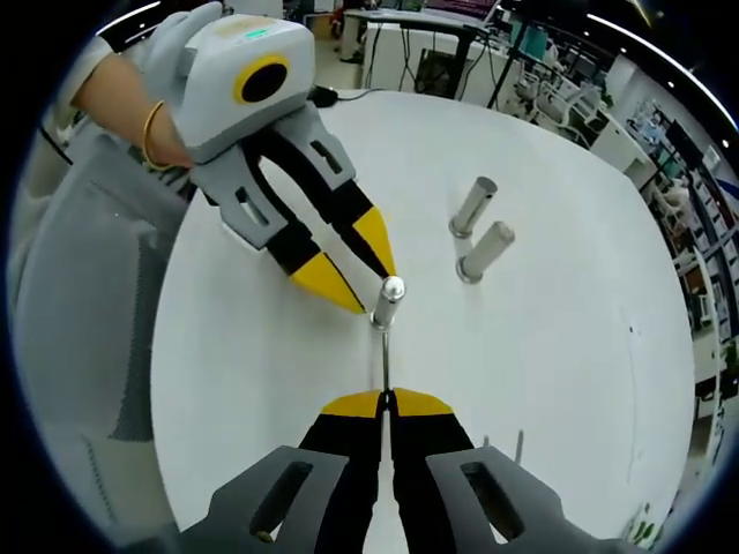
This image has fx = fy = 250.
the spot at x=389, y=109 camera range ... 32.5 centimeters
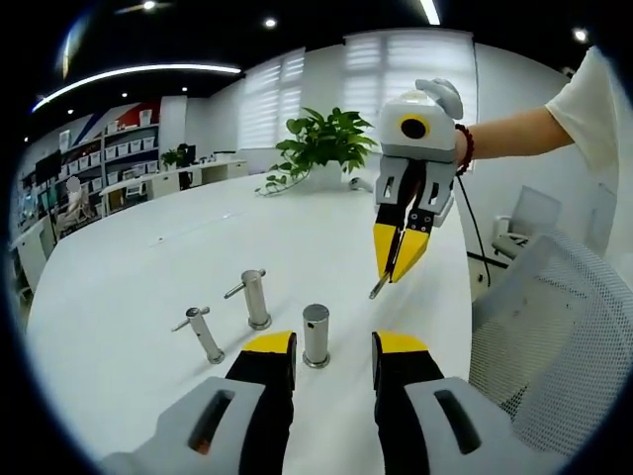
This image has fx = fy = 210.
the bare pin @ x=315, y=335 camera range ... 14.9 centimeters
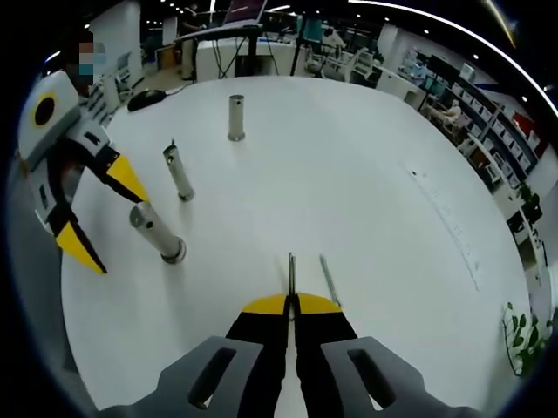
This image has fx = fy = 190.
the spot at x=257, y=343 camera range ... 5.7 centimeters
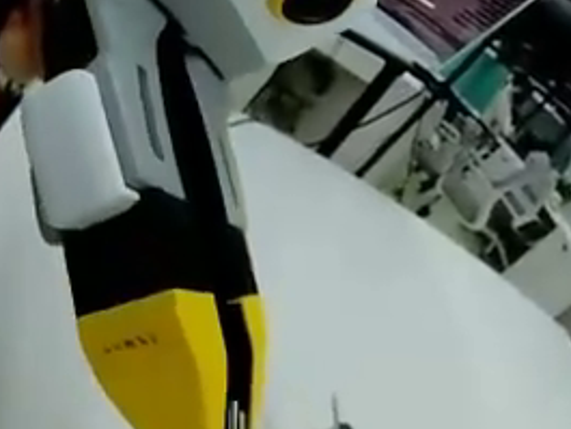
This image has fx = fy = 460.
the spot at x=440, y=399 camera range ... 39.0 centimeters
